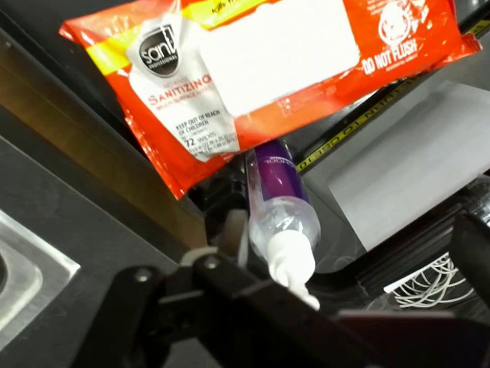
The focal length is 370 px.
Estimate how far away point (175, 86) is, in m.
0.29
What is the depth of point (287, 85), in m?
0.29
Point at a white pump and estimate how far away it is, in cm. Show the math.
Position in the image: (290, 253)
Edge pixels: (269, 273), (314, 268)
Span in the image = √((314 − 269)² + (273 − 268)²) = 45 px
True span ≈ 2.6 cm
Distance from the camera = focal length × true span / span in the image = 370 × 2.6 / 45 = 21.4 cm
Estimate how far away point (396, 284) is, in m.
0.31
